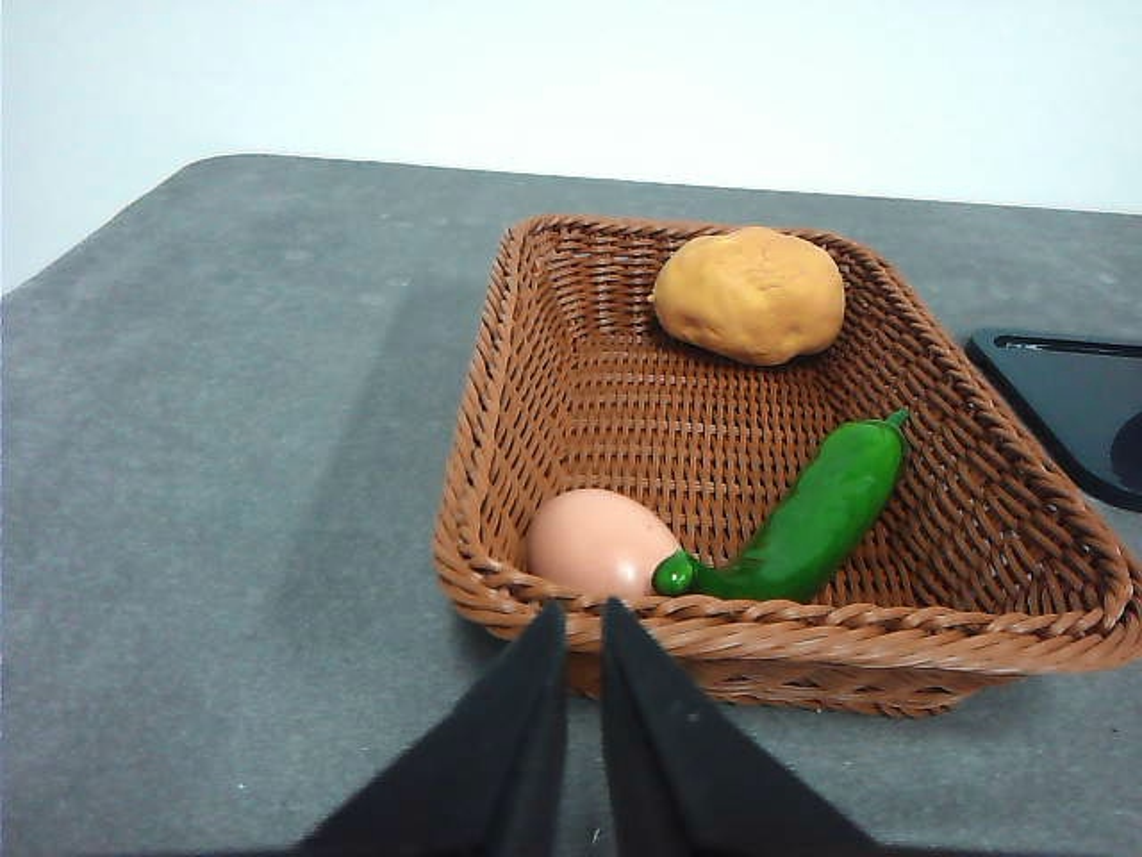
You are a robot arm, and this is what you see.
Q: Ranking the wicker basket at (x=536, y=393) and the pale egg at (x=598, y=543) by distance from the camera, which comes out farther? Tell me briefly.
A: I'd go with the wicker basket.
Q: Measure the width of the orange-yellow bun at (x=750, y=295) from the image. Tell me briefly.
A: My estimate is 65 mm.
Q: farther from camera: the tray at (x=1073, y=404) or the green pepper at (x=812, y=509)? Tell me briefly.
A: The tray is the farther one.
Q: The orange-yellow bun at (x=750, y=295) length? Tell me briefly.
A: around 92 mm
